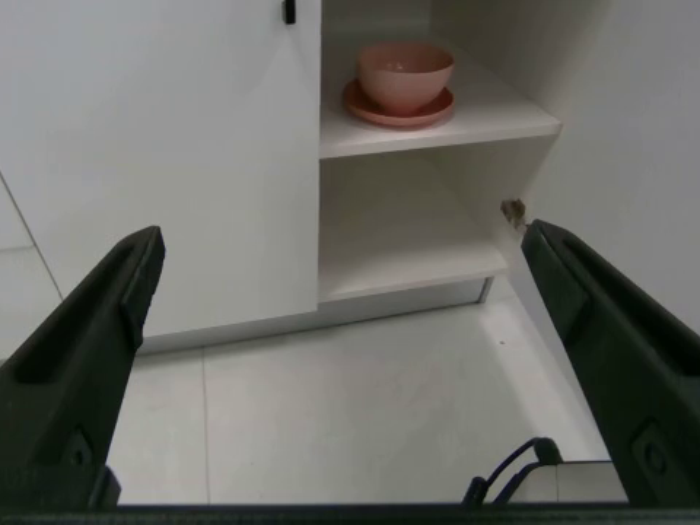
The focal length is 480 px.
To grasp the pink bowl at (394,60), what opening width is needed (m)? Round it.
0.12
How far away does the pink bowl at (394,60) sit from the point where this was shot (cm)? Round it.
74
